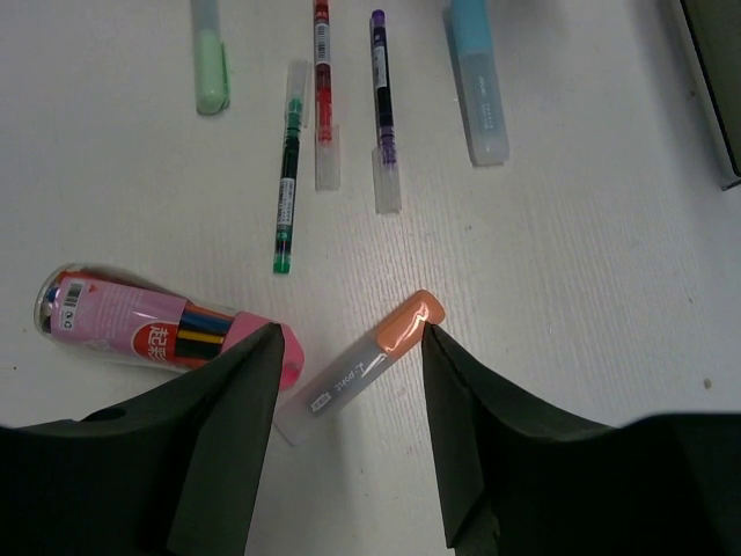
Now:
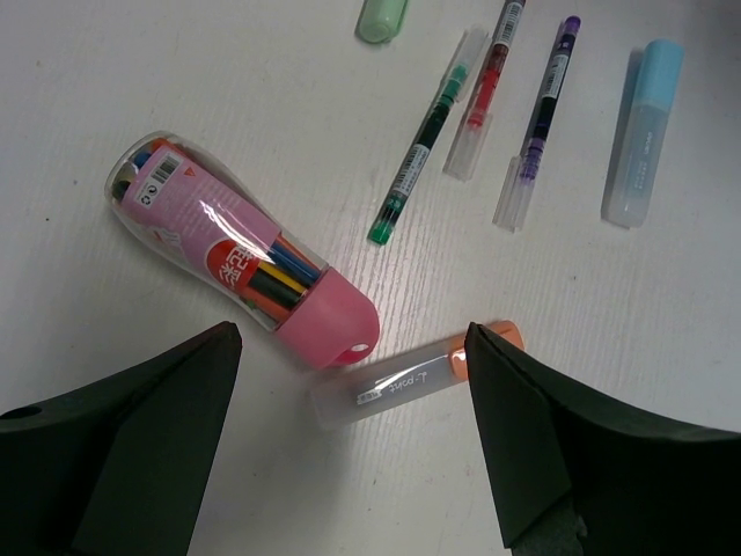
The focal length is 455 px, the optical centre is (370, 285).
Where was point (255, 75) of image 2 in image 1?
[131, 184]
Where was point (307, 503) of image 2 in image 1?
[310, 509]
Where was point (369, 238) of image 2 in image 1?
[273, 272]
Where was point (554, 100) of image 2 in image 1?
[386, 88]
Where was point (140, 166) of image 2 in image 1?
[53, 300]
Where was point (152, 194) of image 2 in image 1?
[70, 318]
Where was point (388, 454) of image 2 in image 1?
[363, 443]
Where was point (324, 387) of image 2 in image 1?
[284, 409]
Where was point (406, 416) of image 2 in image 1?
[366, 405]
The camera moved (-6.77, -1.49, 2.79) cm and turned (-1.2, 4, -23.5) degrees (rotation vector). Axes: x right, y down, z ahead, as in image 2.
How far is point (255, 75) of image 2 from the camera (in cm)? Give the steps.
Match in image 1: (131, 184)
Lens distortion: small
With the camera's turn undone = (131, 184) rotated by (1.2, -4, 23.5) degrees = (154, 73)
Disparity in x = 154 - 255 = -101 px
Pixels from centre = 154 - 370 = -216 px
Depth = (focal length * move right - pixels from centre * move ahead) / disparity = (455 * (-6.77) - (-216) * 2.79) / (-101) = (-3080.35 - (-602.64)) / (-101) = -2477.71 / (-101) = 24.5 cm
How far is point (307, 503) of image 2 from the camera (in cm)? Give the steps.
Match in image 1: (310, 509)
Lens distortion: small
With the camera's turn undone = (310, 509) rotated by (1.2, -4, 23.5) degrees = (195, 452)
Disparity in x = 195 - 307 = -112 px
Pixels from centre = 195 - 370 = -175 px
Depth = (focal length * move right - pixels from centre * move ahead) / disparity = (455 * (-6.77) - (-175) * 2.79) / (-112) = (-3080.35 - (-488.25)) / (-112) = -2592.1 / (-112) = 23.1 cm
